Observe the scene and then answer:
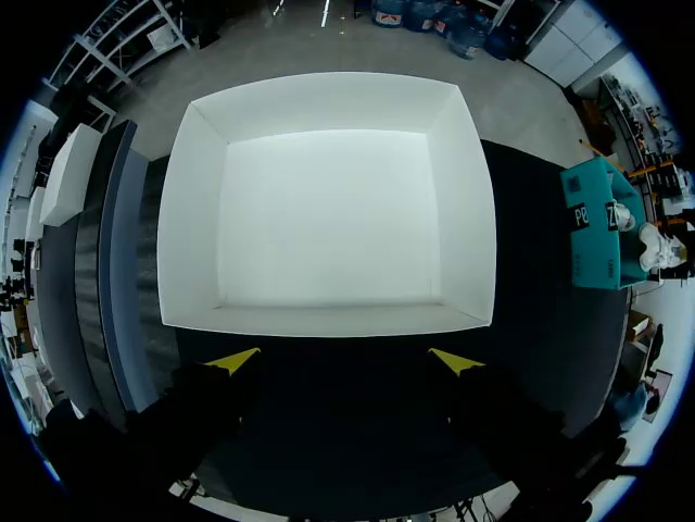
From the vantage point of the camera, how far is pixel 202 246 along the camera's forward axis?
0.30 meters

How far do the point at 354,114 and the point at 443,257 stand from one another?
264 mm

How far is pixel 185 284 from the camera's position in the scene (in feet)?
0.83

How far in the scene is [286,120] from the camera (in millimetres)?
307

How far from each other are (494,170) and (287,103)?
0.39 meters

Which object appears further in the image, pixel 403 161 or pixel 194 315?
pixel 403 161

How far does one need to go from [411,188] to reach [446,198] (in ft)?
0.21

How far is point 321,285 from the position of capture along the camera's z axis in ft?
1.14

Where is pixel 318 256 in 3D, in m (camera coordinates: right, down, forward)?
(-0.040, -0.016, 0.346)

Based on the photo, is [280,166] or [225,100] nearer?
[225,100]

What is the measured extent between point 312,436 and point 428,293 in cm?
34.1

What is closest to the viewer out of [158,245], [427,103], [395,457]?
[158,245]

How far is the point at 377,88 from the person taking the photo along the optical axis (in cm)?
23.9

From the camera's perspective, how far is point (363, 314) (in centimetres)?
29.1

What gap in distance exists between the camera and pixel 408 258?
1.137 feet

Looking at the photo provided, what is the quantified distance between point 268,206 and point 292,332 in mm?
222

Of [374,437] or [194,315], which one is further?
[374,437]

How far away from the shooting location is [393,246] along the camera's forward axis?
34.7 cm

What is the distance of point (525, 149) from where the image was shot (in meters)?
0.35

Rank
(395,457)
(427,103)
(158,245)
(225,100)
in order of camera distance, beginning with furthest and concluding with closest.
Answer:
1. (395,457)
2. (427,103)
3. (225,100)
4. (158,245)

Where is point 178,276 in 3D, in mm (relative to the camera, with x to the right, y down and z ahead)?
(-215, 13, 239)

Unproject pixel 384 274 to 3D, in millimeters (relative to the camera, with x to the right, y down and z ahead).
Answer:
(60, 12, 347)

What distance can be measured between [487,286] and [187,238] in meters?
0.38
